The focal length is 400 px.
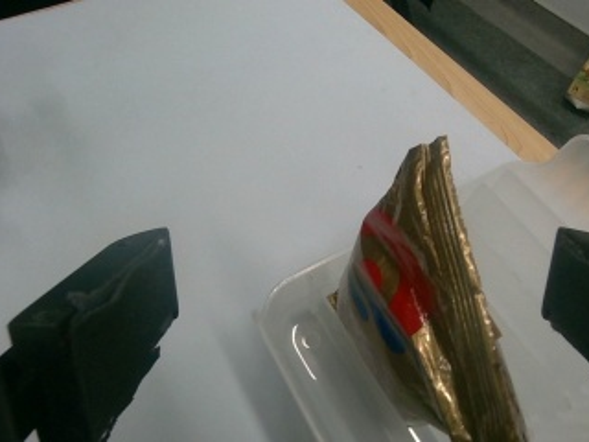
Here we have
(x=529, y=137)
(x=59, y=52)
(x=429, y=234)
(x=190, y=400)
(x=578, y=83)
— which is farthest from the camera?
(x=578, y=83)

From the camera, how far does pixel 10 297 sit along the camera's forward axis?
293 mm

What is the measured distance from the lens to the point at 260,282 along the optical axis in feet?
0.964

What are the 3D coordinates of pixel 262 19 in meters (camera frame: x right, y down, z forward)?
(-0.035, -0.225, 0.449)

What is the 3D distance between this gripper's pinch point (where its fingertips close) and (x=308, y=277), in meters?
0.139

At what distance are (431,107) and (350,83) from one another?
8.4 centimetres

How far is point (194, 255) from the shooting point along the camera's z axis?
30.6 centimetres

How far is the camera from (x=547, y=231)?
0.918ft

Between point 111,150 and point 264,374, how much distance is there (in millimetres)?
233

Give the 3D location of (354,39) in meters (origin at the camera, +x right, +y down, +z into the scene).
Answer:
(0.066, -0.198, 0.431)

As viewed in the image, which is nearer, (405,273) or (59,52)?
(405,273)

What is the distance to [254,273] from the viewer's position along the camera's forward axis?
298 millimetres

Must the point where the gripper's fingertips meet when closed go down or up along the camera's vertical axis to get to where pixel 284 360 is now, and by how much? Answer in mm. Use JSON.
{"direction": "down", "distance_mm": 86}

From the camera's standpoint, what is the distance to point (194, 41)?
0.430 m

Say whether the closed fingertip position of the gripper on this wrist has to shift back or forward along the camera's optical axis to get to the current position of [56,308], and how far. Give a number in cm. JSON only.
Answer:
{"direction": "back", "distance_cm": 4.9}

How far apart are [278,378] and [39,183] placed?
0.251 meters

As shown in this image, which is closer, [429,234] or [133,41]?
[429,234]

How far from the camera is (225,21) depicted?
0.446 meters

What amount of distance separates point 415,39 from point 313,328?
354 millimetres

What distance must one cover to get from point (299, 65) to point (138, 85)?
0.518 ft

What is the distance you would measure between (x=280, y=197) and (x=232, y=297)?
0.297ft

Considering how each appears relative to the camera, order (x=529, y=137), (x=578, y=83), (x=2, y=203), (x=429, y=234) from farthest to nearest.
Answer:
(x=578, y=83)
(x=529, y=137)
(x=2, y=203)
(x=429, y=234)

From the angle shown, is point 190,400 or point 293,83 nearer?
point 190,400

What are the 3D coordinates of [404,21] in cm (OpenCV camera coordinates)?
(13.0, -23.7, 46.4)

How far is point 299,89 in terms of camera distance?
39.4 cm

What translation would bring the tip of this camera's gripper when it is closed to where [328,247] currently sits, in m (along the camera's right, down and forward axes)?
(0.009, 0.014, 0.196)

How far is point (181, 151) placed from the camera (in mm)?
356
